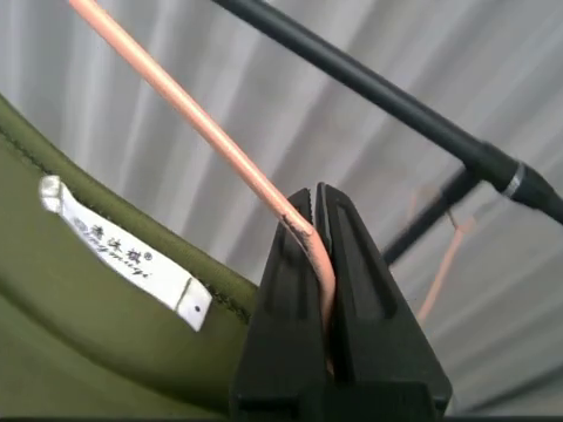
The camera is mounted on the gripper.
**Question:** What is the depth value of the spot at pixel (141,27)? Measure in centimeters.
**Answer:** Roughly 101.8 centimeters.

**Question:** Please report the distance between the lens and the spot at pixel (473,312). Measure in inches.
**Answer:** Looks like 49.5 inches.

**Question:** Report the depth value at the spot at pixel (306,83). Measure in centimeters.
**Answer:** Close to 97.9 centimeters.

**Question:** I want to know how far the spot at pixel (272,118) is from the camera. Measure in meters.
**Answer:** Approximately 1.071 meters.

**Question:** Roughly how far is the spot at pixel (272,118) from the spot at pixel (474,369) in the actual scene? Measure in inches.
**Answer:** ~47.2 inches

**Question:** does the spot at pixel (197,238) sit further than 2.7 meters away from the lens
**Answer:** no

